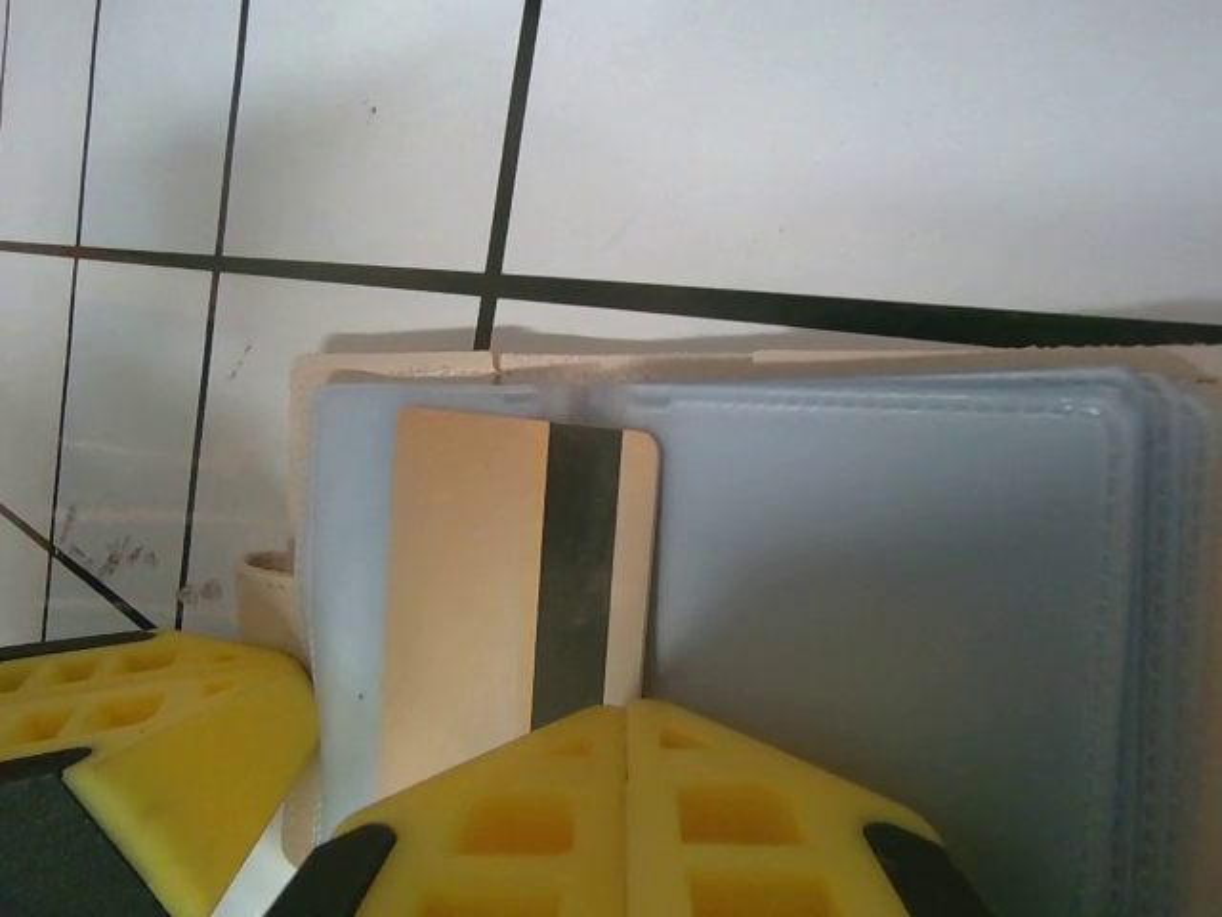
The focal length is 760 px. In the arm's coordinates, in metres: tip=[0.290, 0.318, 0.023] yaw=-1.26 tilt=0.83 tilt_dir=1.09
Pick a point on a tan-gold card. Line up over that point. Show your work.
Tan-gold card: pixel (468, 574)
Spot straight below the gripper: (678, 725)
Gap right in the image ≈ -0.028 m
Gap up in the image ≈ 0.021 m
Image right, in the arm's axes = (cos(yaw), sin(yaw)) = (cos(-1.26), sin(-1.26)) = (0.306, -0.952)
Image up, in the arm's axes = (-sin(yaw), cos(yaw)) = (0.952, 0.306)
Move = gap right × image right + gap up × image up = -0.028 × (0.306, -0.952) + 0.021 × (0.952, 0.306) = (0.011, 0.033) m
Goal = tip + move = (0.290, 0.318) + (0.011, 0.033) = (0.301, 0.351) m
Distance to move = √(0.011² + 0.033²) = 0.035 m
Lined up to begin with (within 0.02 m)? 0.035 ≥ 0.02, so no
